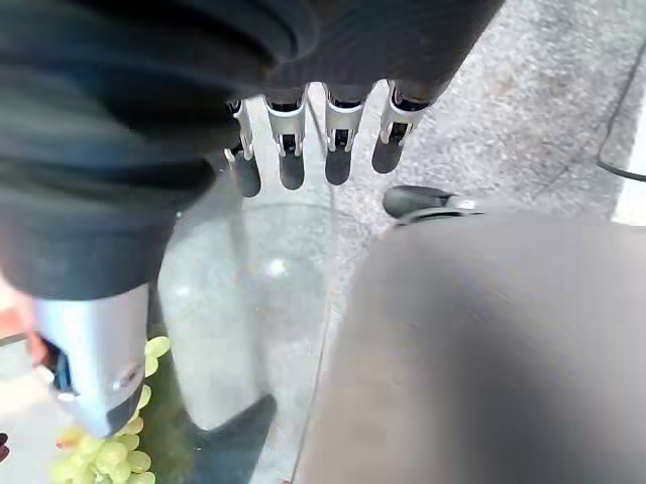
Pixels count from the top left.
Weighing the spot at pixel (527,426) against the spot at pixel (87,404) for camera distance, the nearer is the spot at pixel (87,404).
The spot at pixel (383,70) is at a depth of 9 cm.
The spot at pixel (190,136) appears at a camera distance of 5 cm.
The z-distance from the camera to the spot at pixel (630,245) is 16 cm.
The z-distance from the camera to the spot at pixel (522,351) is 12 cm.
